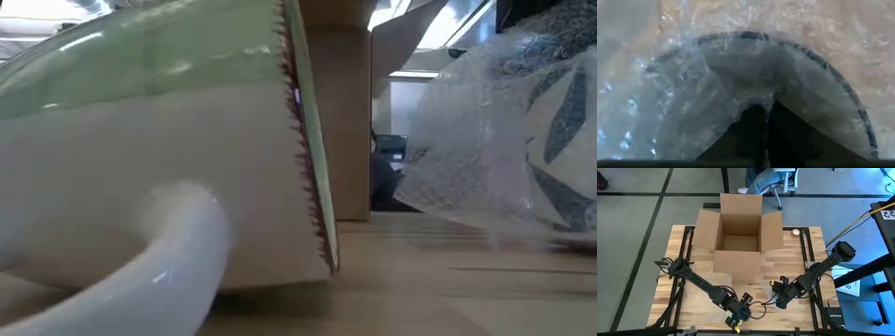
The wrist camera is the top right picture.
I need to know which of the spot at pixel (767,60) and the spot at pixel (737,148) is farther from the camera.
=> The spot at pixel (767,60)
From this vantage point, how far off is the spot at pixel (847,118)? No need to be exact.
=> About 11cm
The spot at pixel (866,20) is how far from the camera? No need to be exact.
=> About 15cm
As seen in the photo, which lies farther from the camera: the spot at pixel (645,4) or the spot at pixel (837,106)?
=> The spot at pixel (645,4)
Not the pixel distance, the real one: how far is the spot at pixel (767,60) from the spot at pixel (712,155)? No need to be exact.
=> About 6cm
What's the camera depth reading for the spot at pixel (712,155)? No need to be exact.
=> About 6cm
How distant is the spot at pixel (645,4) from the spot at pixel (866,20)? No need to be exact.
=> About 16cm
